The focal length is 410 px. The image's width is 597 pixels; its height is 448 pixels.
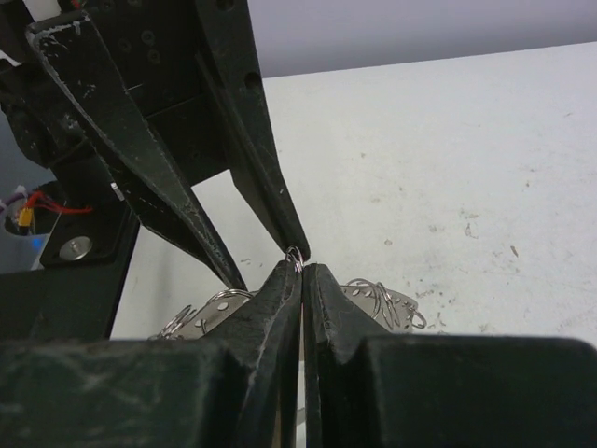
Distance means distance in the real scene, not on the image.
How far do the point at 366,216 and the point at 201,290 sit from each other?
0.169m

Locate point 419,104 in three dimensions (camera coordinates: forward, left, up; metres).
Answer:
(0.539, -0.163, 0.161)

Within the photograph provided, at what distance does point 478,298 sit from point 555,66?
463 mm

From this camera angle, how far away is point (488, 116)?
0.505 meters

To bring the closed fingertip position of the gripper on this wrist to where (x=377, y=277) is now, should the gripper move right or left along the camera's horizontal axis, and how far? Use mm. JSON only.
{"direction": "right", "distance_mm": 66}

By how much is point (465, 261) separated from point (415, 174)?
126 mm

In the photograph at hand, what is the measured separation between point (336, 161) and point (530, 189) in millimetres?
206

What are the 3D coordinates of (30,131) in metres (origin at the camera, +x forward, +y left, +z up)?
(0.346, 0.227, 0.079)

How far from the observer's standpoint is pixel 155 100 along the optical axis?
176mm

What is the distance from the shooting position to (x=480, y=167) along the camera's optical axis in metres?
0.435

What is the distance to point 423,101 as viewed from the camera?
0.543m

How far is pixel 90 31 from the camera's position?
14.1 centimetres

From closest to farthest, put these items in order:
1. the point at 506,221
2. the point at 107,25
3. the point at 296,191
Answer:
the point at 107,25, the point at 506,221, the point at 296,191

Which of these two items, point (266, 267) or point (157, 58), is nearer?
point (157, 58)

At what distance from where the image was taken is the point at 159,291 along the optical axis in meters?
0.353

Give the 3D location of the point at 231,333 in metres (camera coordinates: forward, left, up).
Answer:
(0.082, 0.013, -0.022)

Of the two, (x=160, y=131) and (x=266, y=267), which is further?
(x=266, y=267)

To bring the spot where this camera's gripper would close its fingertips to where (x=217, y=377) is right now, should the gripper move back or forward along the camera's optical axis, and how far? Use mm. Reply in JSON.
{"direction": "back", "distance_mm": 109}

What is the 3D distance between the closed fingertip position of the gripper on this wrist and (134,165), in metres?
0.076

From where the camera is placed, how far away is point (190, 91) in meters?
0.184

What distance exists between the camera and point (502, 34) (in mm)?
655

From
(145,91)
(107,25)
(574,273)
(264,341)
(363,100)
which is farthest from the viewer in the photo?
(363,100)

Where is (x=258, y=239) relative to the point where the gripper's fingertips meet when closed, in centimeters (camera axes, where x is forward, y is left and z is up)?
(23.8, 3.9, 0.3)

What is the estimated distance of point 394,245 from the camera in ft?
1.203

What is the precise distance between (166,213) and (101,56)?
0.247 feet

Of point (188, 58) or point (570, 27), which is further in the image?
point (570, 27)

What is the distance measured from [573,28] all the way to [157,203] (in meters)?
0.771
